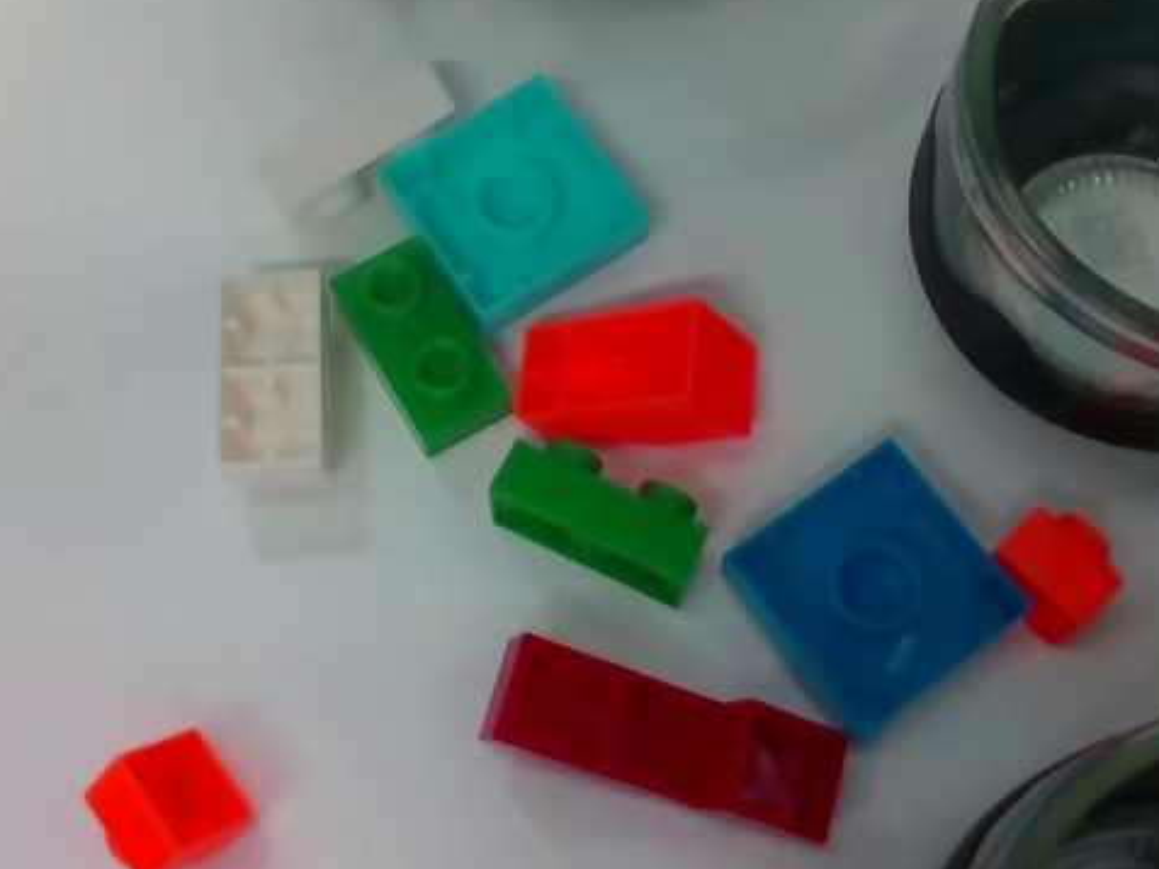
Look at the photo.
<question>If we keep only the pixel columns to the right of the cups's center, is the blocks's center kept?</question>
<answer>no</answer>
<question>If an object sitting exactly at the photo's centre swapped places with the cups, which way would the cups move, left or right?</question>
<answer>left</answer>
